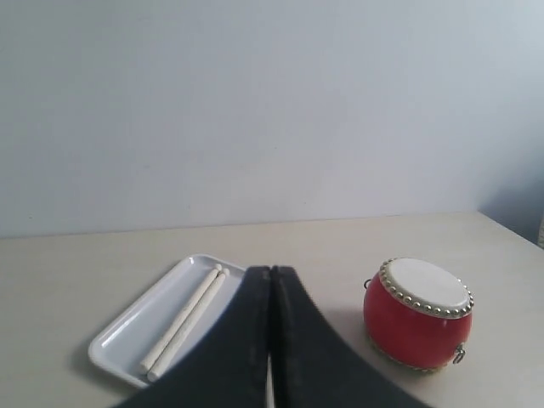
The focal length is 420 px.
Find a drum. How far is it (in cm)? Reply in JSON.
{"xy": [418, 306], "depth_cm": 51.8}
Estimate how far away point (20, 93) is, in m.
0.584
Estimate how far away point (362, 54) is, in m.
0.768
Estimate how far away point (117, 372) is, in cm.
46.6
